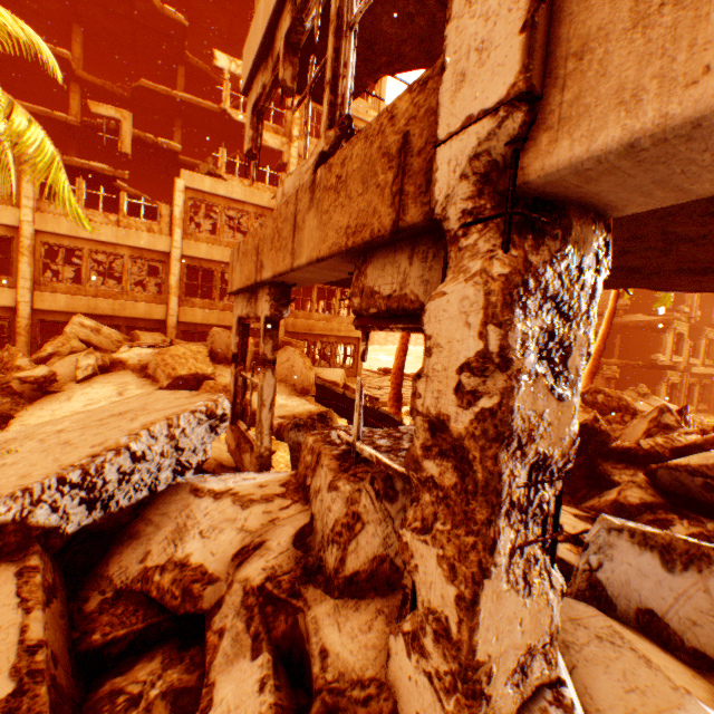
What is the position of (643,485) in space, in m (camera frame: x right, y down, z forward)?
(3.48, 1.57, 4.34)

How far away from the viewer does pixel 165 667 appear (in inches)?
80.9

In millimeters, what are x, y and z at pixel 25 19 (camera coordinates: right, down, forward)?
(-17679, -17976, 19016)

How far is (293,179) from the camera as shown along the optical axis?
332 cm

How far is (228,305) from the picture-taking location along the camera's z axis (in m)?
17.3

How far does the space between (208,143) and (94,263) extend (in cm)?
1119

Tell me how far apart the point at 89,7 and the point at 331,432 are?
27.0 meters

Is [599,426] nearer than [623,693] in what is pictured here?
No

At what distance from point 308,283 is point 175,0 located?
91.4 feet

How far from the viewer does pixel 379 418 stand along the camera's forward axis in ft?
17.9

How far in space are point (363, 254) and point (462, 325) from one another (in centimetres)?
112

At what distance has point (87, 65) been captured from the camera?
22031 millimetres

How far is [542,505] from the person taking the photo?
1.32 meters

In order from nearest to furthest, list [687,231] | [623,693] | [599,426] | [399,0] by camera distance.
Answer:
[623,693]
[687,231]
[399,0]
[599,426]

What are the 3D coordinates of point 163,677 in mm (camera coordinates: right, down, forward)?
(-1074, 1780, 1981)

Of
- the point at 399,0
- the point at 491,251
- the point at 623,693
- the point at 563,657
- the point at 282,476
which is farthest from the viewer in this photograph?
the point at 399,0

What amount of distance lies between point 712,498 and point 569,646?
3.65 meters

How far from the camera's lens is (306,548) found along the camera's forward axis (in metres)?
2.17

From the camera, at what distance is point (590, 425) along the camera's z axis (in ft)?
17.3

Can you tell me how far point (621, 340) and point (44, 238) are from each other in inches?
1423

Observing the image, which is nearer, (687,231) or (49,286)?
(687,231)

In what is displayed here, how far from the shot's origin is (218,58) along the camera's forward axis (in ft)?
53.1
